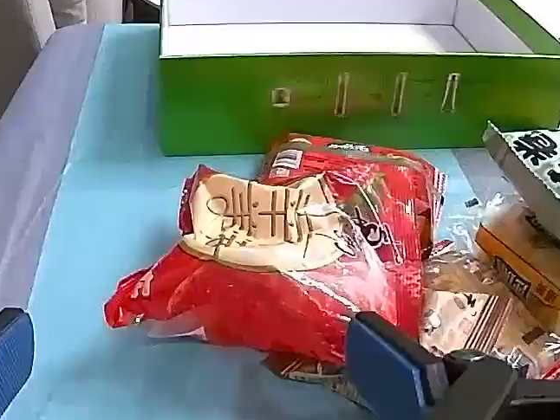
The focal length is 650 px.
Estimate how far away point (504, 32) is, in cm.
46.3
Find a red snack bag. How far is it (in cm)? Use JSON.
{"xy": [270, 268], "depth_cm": 24.2}
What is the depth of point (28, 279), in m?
0.319
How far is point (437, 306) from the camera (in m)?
0.246
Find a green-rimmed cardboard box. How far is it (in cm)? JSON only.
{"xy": [361, 72], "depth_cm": 37.1}
